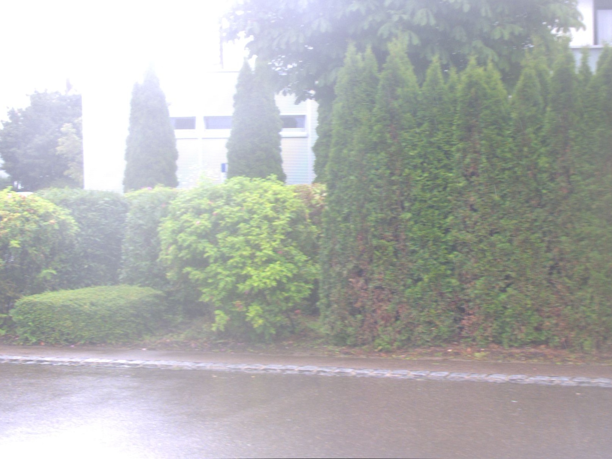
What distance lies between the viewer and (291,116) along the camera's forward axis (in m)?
26.2

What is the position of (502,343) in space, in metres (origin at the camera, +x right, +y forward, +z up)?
(1.87, 12.51, -1.08)

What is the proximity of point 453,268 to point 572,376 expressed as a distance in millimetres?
1571

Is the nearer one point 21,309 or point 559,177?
point 559,177

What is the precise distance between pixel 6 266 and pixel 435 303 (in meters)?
4.92

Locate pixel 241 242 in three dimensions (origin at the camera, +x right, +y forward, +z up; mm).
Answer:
(-660, 13335, -128)

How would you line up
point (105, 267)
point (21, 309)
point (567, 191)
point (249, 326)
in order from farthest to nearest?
point (105, 267), point (21, 309), point (249, 326), point (567, 191)

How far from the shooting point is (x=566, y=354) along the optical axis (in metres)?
12.3

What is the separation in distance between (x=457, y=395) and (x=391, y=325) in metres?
0.93

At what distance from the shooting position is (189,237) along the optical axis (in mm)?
13610

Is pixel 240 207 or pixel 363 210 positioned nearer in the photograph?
pixel 363 210

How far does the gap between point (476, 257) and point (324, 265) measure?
3163 millimetres

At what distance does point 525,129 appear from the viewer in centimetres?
1240

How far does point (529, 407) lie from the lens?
12354 millimetres

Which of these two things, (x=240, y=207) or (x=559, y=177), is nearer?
(x=559, y=177)

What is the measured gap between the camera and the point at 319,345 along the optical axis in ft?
44.7

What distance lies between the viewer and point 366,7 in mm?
16397

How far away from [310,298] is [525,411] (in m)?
2.52

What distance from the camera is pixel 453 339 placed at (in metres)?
12.7

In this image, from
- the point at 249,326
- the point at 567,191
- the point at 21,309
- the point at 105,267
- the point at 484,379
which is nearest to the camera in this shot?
the point at 484,379

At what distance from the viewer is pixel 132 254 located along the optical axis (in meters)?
17.9

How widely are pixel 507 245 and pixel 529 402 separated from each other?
1.49 meters

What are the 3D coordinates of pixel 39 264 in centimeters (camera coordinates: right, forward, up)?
(-315, 1557, -42)
